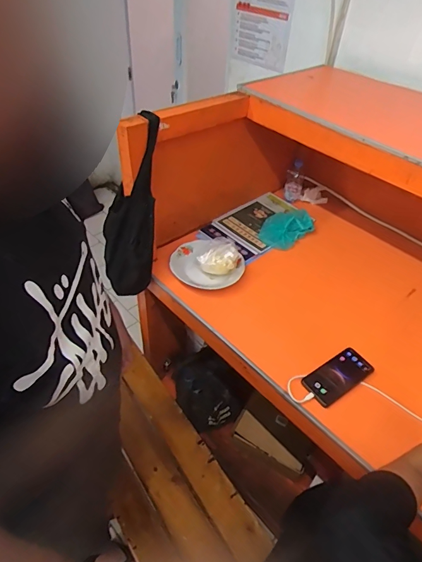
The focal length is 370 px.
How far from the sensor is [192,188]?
42.60 inches

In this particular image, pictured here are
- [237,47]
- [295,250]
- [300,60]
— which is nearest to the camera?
[295,250]

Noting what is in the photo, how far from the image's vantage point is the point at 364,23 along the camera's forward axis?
1.16m

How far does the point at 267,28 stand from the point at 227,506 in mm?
1591

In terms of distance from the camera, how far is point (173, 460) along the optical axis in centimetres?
103.5

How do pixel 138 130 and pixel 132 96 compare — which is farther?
pixel 132 96

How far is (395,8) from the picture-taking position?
1.10 m

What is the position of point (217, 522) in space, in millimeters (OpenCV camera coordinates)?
(15, 622, 955)

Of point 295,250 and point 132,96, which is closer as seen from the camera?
point 295,250

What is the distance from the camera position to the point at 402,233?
4.272 feet

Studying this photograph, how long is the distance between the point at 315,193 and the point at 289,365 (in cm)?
67.6

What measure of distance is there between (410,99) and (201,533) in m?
1.33

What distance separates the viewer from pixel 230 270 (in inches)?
41.23

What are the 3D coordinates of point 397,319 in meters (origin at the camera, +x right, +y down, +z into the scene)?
(0.513, 0.107, 1.019)

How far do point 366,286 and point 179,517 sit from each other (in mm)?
820

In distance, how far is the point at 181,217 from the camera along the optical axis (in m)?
1.12

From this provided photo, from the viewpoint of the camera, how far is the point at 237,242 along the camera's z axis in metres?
1.17

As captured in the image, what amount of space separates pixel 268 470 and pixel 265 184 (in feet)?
3.38

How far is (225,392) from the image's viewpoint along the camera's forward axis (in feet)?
4.38

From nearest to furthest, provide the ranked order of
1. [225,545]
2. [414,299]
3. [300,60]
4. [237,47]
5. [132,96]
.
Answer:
1. [225,545]
2. [414,299]
3. [300,60]
4. [237,47]
5. [132,96]

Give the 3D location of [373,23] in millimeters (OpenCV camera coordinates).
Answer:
(503, -799, 1150)

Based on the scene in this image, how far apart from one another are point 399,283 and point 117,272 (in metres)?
0.84
